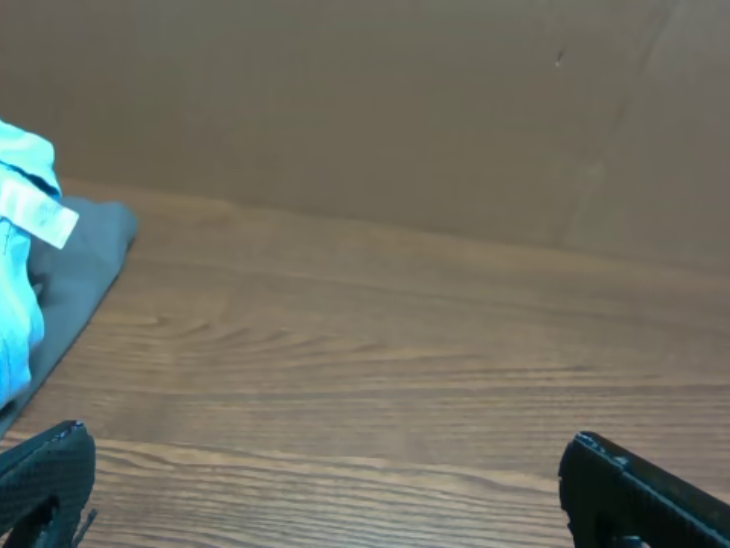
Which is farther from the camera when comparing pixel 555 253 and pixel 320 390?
pixel 555 253

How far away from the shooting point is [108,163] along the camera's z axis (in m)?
0.55

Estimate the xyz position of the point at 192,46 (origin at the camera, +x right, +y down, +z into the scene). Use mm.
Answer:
(-178, -235, 497)

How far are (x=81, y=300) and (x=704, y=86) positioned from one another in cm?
67.9

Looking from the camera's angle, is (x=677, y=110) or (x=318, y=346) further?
(x=677, y=110)

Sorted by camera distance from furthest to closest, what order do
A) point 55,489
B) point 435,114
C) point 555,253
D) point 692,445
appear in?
point 555,253 → point 435,114 → point 692,445 → point 55,489

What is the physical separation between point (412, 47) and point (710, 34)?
32.2cm

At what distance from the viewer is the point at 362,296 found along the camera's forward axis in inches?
18.54

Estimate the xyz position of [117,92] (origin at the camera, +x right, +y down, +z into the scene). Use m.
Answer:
(-0.266, -0.196, 0.513)

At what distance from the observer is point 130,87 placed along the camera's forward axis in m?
0.51

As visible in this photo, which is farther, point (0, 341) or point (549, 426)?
point (549, 426)

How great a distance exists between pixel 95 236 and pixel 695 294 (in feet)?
2.24

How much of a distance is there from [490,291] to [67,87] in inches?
19.71

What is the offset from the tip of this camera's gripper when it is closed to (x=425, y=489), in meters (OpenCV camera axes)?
(0.043, 0.095, 0.203)

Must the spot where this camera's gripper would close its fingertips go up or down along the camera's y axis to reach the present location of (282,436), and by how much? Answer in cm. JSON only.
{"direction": "down", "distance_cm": 6.8}

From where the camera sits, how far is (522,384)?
16.03 inches

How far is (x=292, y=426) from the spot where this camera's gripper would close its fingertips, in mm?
234

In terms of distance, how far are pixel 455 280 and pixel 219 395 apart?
297mm

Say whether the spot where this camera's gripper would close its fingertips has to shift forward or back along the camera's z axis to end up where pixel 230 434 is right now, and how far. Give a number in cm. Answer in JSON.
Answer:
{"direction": "forward", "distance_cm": 20.4}

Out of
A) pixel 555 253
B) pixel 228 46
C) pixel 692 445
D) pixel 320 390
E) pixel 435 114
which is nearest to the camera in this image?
pixel 320 390

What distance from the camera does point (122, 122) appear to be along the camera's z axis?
530mm

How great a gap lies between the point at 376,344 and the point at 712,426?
277 millimetres

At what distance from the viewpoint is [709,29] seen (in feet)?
1.80

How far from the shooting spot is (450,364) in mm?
409

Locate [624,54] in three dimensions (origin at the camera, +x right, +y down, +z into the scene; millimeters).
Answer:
(281, -239, 552)

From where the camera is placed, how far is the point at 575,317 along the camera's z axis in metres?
0.52

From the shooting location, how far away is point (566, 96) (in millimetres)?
570
